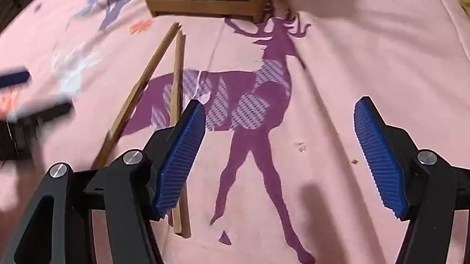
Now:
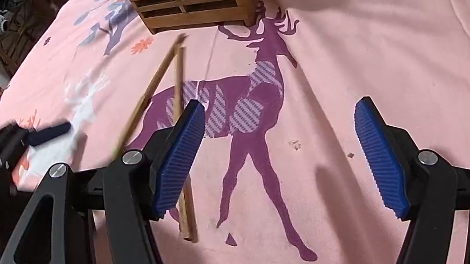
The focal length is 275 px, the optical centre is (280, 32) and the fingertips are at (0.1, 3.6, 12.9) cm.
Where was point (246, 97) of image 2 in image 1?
[251, 93]
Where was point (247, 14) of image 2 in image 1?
[256, 11]
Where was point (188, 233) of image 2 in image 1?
[180, 228]
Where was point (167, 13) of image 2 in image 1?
out of view
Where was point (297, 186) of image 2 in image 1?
[299, 188]
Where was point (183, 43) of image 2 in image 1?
[182, 31]
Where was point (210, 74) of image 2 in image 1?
[213, 65]
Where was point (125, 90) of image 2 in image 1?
[119, 70]
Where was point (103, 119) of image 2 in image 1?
[93, 95]
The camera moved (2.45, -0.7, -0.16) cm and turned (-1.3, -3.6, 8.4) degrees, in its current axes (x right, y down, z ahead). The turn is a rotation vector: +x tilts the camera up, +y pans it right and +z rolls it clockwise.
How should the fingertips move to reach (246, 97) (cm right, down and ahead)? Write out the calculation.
Match in image 1: (251, 93)
Lens distortion: small
Without the rotation = (251, 93) rotated by (1.3, 3.6, -8.4) degrees = (277, 89)
Disparity in x = 277 - 246 = 31 px
Pixels from centre = 277 - 280 = -3 px
Depth = (focal length * move right - pixels from centre * move ahead) / disparity = (275 * 2.45 - (-3) * (-0.16)) / 31 = (673.75 - 0.48) / 31 = 673.27 / 31 = 21.7 cm
Right of the camera = (x - centre x) * depth / focal length = (246 - 280) * 21.7 / 275 = -2.7 cm
Down from the camera = (y - centre y) * depth / focal length = (97 - 32) * 21.7 / 275 = 5.1 cm
From the fingertips = (right, down, depth) - fingertips = (-2.7, 5.1, 21.7) - (0.1, 3.6, 12.9) = (-2.8, 1.5, 8.8) cm
Is that point where the fingertips would close? no
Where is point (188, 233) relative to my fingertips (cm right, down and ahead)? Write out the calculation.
Match in image 1: (180, 228)
Lens distortion: too large to triangulate
Depth ≈ 14.1 cm
Right of the camera ≈ -6.2 cm
Down from the camera ≈ 13.6 cm
From the fingertips = (right, down, depth) - fingertips = (-6.2, 13.6, 14.1) - (0.1, 3.6, 12.9) = (-6.3, 10.0, 1.2) cm
Is that point where the fingertips would close? no
